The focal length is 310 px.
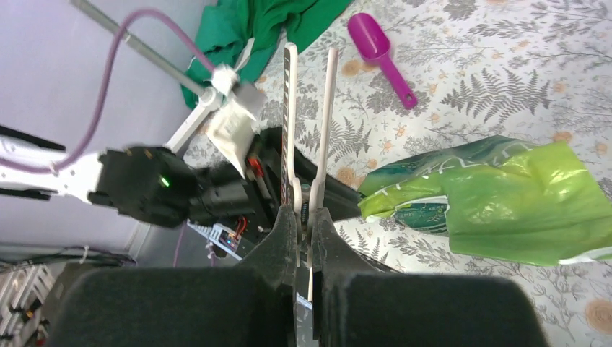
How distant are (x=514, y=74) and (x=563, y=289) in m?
0.33

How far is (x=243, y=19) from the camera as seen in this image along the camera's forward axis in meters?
0.74

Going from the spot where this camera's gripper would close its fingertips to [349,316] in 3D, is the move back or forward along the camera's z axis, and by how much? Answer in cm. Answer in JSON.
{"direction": "back", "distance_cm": 11.7}

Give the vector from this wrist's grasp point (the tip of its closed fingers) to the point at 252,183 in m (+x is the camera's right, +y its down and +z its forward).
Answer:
(-0.052, -0.012, 0.142)

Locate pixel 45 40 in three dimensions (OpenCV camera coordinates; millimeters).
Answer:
(-494, -255, 580)

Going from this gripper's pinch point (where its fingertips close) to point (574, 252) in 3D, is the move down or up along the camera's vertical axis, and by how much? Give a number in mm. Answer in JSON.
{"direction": "down", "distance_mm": 38}

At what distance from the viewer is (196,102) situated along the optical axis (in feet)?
2.72

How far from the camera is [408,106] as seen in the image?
0.56 meters

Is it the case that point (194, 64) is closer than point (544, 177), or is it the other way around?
point (544, 177)

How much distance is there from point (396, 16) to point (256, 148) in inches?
20.24

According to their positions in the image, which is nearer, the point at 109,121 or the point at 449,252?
the point at 449,252

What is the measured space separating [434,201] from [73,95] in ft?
2.37

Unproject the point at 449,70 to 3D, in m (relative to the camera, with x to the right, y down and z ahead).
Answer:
(0.253, -0.191, 0.557)

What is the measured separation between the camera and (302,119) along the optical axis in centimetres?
68.3

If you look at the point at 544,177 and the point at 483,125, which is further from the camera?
the point at 483,125

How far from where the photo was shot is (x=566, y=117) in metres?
0.46

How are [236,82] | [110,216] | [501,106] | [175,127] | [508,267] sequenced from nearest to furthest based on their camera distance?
1. [236,82]
2. [508,267]
3. [501,106]
4. [110,216]
5. [175,127]

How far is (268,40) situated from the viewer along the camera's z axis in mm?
746

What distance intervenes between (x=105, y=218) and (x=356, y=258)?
0.87 metres

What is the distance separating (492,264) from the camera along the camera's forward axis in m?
0.45

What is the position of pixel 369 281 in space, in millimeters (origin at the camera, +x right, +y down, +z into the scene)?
(6, 11, 33)

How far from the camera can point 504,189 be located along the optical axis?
0.951ft

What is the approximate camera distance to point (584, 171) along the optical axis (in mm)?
263

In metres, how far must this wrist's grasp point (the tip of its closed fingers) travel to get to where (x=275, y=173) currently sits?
0.14

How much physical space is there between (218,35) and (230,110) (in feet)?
1.83

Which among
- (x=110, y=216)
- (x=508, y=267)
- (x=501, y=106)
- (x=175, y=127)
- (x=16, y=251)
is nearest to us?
(x=508, y=267)

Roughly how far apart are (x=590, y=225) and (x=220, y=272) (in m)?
0.31
